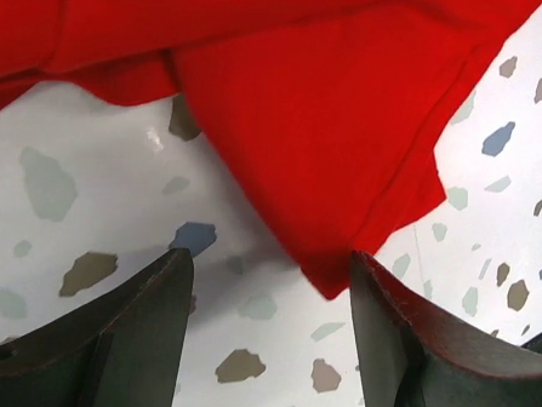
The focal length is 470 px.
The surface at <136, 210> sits 0.15 meters from the camera.
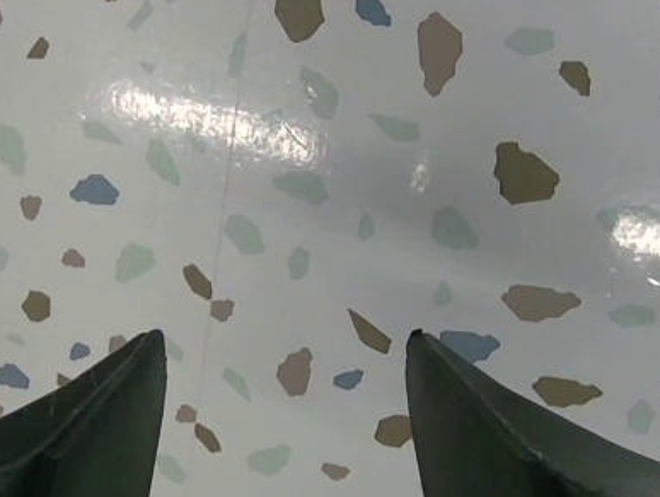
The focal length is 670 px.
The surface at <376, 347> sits 0.22 meters from the camera.
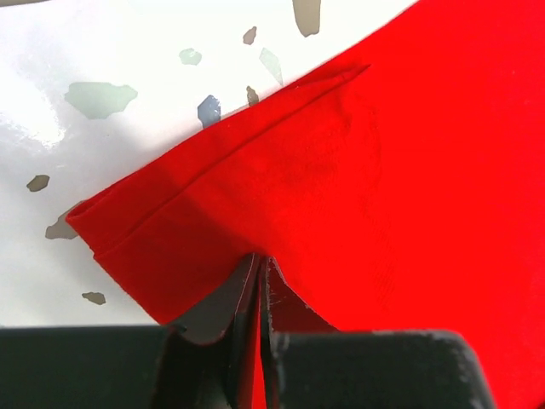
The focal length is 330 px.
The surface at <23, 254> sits 0.12 meters from the camera.
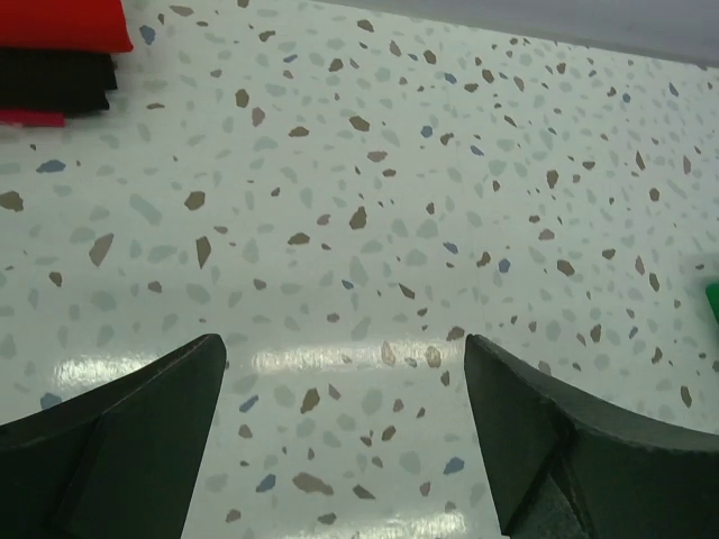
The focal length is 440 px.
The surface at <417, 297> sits 0.39 meters from the camera.
